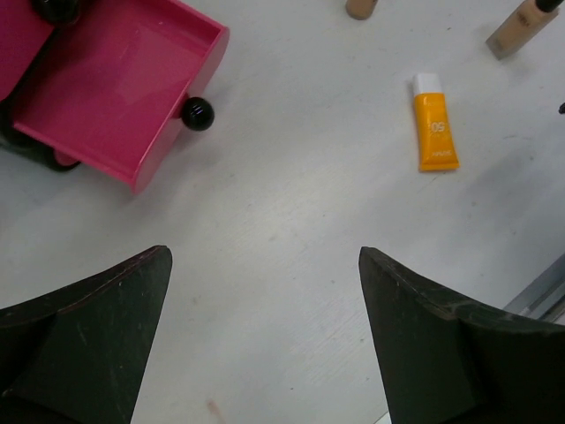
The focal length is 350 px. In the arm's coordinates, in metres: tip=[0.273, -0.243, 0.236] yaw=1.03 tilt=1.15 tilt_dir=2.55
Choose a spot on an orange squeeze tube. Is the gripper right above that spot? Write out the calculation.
Orange squeeze tube: pixel (438, 155)
Spot straight below the gripper: (250, 285)
Offset right in the image ≈ 0.210 m
Offset up in the image ≈ 0.146 m
Image right, in the arm's axes = (cos(yaw), sin(yaw)) = (cos(1.03), sin(1.03)) = (0.515, 0.857)
Image up, in the arm's axes = (-sin(yaw), cos(yaw)) = (-0.857, 0.515)
Move = offset right · image right + offset up · image up = 0.210 · (0.515, 0.857) + 0.146 · (-0.857, 0.515) = (-0.017, 0.255) m
New position = tip + move = (0.273, -0.243) + (-0.017, 0.255) = (0.256, 0.012) m
Length of the move = √((-0.017)² + 0.255²) = 0.256 m
Lined up (within 0.02 m)? 0.256 ≥ 0.02, so no
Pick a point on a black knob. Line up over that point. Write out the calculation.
Black knob: pixel (197, 114)
Spot straight below the gripper: (250, 285)
Offset right in the image ≈ -0.052 m
Offset up in the image ≈ 0.141 m
Image right, in the arm's axes = (cos(yaw), sin(yaw)) = (cos(1.03), sin(1.03)) = (0.515, 0.857)
Image up, in the arm's axes = (-sin(yaw), cos(yaw)) = (-0.857, 0.515)
Move = offset right · image right + offset up · image up = -0.052 · (0.515, 0.857) + 0.141 · (-0.857, 0.515) = (-0.148, 0.028) m
New position = tip + move = (0.273, -0.243) + (-0.148, 0.028) = (0.125, -0.215) m
Length of the move = √((-0.148)² + 0.028²) = 0.151 m
Already lined up (within 0.02 m)? 0.151 ≥ 0.02, so no
